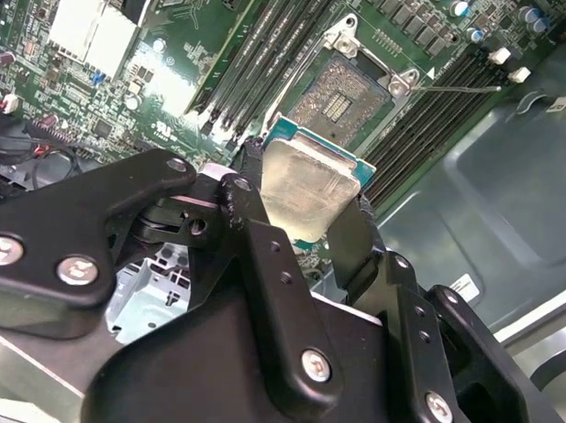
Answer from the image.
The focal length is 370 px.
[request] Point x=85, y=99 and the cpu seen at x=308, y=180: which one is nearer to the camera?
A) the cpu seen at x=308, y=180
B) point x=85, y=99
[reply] A)
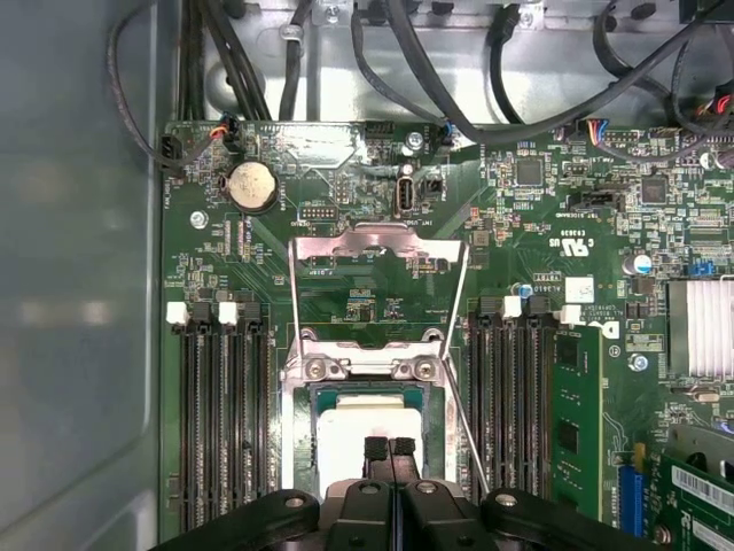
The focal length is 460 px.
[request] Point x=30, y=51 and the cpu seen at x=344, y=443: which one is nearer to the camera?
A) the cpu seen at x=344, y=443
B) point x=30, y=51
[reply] B)
